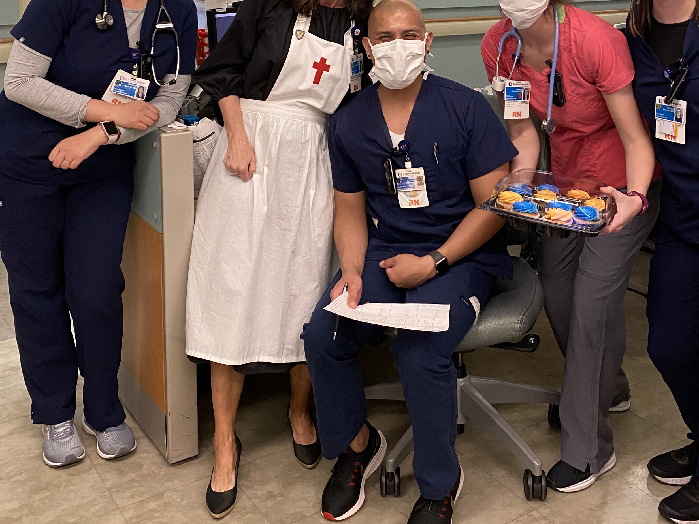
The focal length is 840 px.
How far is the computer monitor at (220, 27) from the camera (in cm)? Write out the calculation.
Edges: (211, 9), (211, 50)
Actual size ≈ 14.9 cm
Apparent size = 50 - 9 = 41 px
Distance from the camera = focal length · actual size / apparent size = 840 · 14.9 / 41 = 305.3 cm
